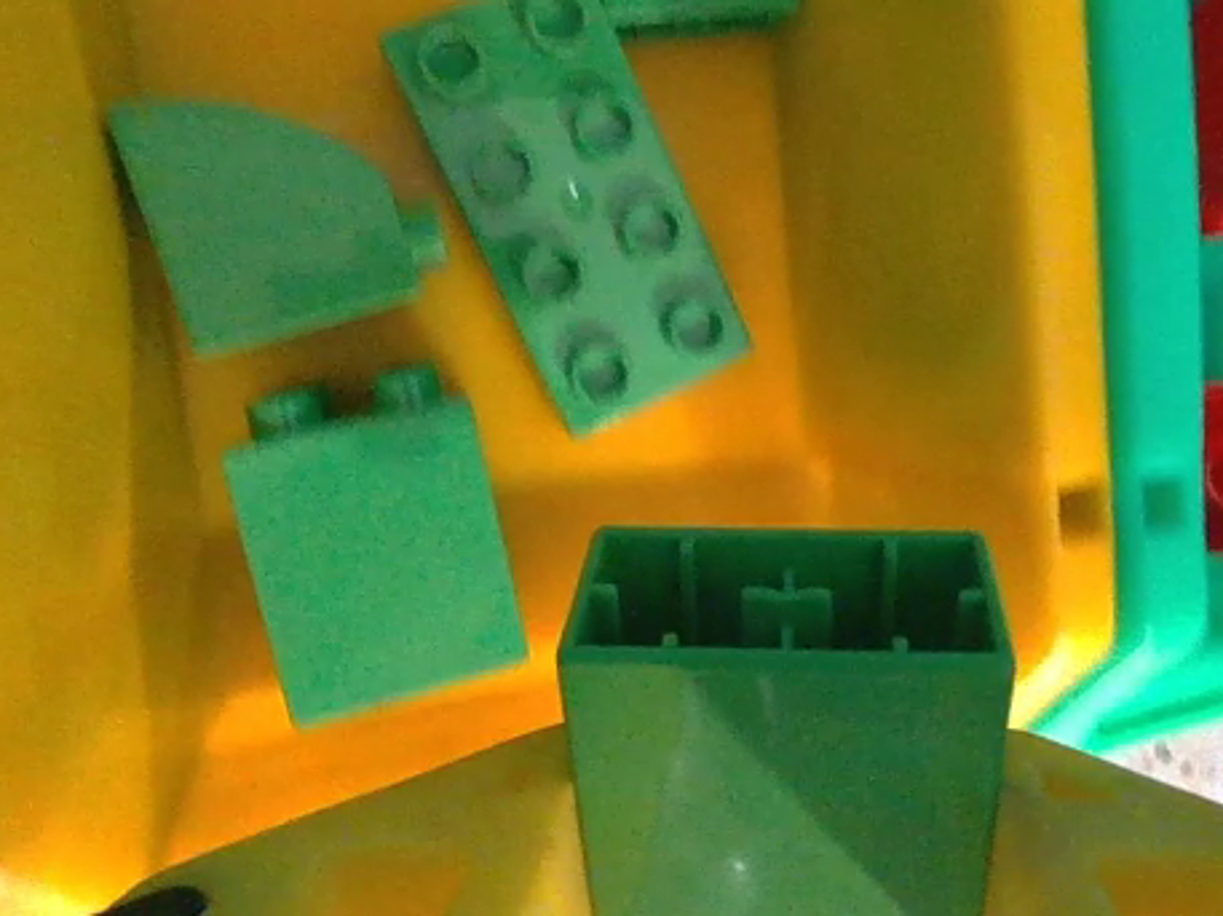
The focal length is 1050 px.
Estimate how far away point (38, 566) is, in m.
0.10
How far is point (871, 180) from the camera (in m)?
0.15
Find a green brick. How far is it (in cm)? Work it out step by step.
Position in the image: (370, 512)
Edges: (343, 421), (414, 696)
Size in the image = sqrt((414 - 343)^2 + (696 - 421)^2) = 284 px
Actual size ≈ 3.8 cm
Depth = focal length * actual size / size in the image = 1050 * 3.8 / 284 = 14.0 cm
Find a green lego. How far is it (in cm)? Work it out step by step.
Position in the image: (785, 700)
Edges: (575, 757), (1003, 764)
Size in the image = sqrt((1003 - 575)^2 + (764 - 757)^2) = 428 px
Actual size ≈ 3.2 cm
Depth = focal length * actual size / size in the image = 1050 * 3.2 / 428 = 7.9 cm
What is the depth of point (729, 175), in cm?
17.9
